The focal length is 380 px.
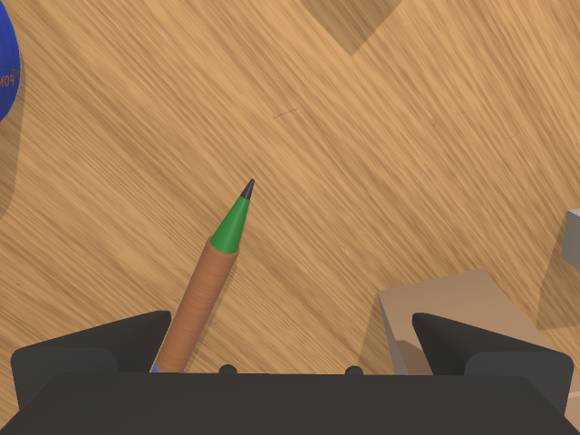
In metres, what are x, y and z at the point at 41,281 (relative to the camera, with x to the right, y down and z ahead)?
(-0.136, 0.035, 0.210)

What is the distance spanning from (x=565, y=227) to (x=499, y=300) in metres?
0.057

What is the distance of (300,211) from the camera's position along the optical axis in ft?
0.640

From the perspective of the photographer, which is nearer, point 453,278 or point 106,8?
point 106,8

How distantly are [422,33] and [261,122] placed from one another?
0.260 ft

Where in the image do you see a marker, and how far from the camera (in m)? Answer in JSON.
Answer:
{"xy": [204, 288], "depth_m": 0.192}

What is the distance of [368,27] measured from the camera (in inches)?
6.40

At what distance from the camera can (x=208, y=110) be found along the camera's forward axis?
17.5 cm

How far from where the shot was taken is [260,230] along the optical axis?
7.83 inches

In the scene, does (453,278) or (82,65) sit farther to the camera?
(453,278)

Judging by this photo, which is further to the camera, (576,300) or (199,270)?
(576,300)

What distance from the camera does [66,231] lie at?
19.8 cm

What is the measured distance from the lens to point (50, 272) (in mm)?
208

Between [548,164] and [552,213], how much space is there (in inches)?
1.07

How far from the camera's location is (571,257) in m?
0.197

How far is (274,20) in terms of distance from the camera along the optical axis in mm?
161

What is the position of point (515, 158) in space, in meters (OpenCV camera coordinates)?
(0.109, -0.029, 0.185)

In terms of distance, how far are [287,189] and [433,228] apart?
0.259ft
